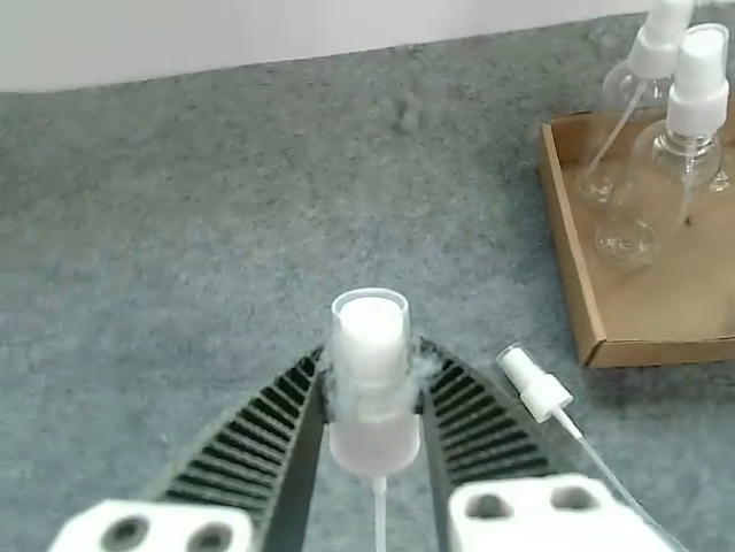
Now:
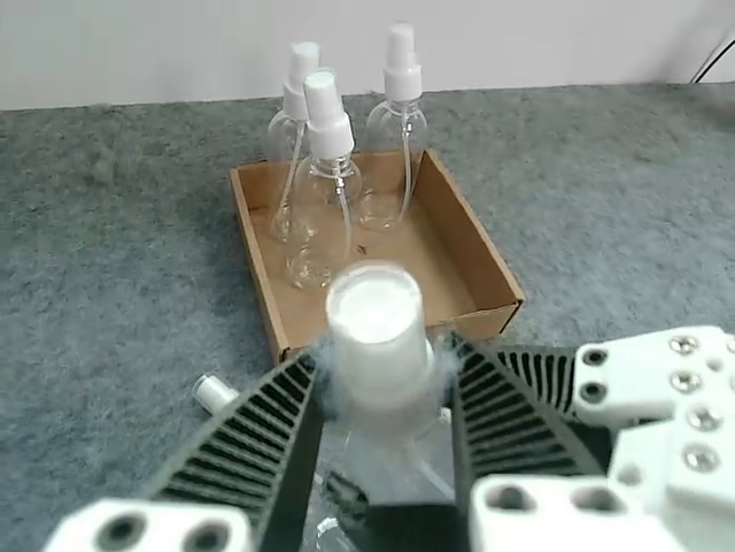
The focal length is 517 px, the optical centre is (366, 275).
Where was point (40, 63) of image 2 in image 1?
[353, 5]
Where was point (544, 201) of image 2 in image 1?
out of view
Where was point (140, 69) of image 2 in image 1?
[444, 2]
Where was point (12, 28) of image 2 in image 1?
out of view
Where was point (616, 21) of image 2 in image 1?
out of view
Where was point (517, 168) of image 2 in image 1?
out of view
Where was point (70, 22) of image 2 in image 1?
out of view
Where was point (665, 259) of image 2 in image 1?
out of view
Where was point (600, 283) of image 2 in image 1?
out of view
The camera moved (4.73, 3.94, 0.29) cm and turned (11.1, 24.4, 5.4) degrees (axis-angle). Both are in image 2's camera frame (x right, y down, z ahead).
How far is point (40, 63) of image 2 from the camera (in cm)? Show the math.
Match in image 1: (353, 5)
Lens distortion: small
Corrected for the turn = (353, 5) rotated by (-11.1, -24.4, -5.4) degrees = (103, 113)
Parallax in x = 103 - 40 = 63 px
Pixels from centre = 103 - 366 = -263 px
Depth = (focal length × move right - pixels from centre × move ahead) / parallax = (517 × 4.73 - (-263) × 0.29) / 63 = (2445.41 - (-76.27)) / 63 = 2521.68 / 63 = 40.0 cm
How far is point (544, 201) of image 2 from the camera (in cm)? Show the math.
Match in image 1: out of view, so can't triangulate
Estimated depth ≈ 41.6 cm
